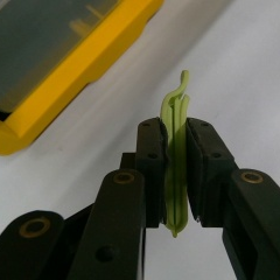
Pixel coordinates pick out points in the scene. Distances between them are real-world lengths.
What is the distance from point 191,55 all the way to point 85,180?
0.116 metres

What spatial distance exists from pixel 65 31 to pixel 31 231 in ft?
0.416

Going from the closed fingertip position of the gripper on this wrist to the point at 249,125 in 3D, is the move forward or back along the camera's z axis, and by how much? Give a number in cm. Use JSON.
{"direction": "forward", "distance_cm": 5.5}

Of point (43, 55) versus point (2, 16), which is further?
point (43, 55)

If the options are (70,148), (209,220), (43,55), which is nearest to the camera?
(209,220)

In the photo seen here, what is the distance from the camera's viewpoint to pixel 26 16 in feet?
0.416

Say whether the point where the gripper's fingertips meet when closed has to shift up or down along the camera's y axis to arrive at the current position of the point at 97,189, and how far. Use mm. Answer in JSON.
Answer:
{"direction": "down", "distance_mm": 26}

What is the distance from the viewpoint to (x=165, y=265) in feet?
0.516

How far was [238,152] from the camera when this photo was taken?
0.542 ft

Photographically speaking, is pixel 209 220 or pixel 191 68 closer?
pixel 209 220

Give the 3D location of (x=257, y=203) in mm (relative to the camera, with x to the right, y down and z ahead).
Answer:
(29, 15, 60)

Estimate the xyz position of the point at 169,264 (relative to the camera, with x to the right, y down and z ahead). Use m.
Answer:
(0.019, 0.078, 0.157)

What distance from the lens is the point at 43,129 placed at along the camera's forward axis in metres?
0.185

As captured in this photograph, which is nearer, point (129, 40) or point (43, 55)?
point (43, 55)

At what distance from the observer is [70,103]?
0.186 m

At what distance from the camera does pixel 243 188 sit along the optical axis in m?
0.066

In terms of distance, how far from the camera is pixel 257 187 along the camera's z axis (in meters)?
0.066

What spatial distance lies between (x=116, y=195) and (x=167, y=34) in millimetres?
155

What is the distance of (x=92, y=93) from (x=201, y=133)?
0.115 metres

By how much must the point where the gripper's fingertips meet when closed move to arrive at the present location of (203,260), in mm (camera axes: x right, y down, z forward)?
(23, 68, 42)

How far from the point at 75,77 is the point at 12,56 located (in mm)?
37

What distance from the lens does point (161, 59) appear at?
184 millimetres

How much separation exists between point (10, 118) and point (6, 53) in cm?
4.4

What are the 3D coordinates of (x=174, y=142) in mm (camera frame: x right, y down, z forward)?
(13, 1, 97)

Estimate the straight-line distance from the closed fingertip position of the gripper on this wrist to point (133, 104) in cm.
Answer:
7.8

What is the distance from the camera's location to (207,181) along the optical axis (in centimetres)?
7.7

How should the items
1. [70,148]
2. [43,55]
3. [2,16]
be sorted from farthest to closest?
[70,148] → [43,55] → [2,16]
